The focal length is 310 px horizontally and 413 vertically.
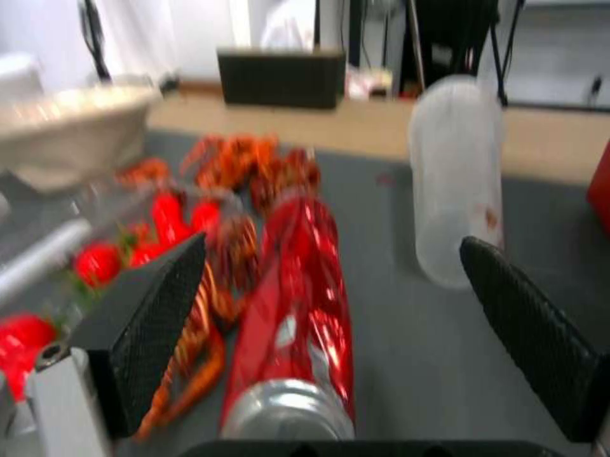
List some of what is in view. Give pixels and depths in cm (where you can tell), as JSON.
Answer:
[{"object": "clear plastic cup", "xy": [455, 177]}, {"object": "can", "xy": [299, 304], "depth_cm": 15.0}]

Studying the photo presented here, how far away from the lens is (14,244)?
263 millimetres

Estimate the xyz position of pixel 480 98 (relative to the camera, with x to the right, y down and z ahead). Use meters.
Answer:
(0.150, -0.084, 0.261)

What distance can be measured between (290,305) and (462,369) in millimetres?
104

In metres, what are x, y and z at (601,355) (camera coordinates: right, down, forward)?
(0.064, 0.021, 0.065)

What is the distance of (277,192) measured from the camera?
27.2cm

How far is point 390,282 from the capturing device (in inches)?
8.72

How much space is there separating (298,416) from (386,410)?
0.068 meters

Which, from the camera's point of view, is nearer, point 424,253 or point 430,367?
point 430,367

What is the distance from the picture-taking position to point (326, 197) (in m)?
0.306

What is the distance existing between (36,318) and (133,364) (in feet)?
0.491

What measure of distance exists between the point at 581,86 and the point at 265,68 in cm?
247.0

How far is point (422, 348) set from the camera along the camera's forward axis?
0.182 metres

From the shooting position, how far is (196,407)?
0.535ft

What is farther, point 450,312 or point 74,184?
point 74,184

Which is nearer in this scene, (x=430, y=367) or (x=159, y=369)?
(x=159, y=369)

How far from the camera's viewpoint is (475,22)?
1.605 m

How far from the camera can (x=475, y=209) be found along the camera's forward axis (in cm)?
20.2
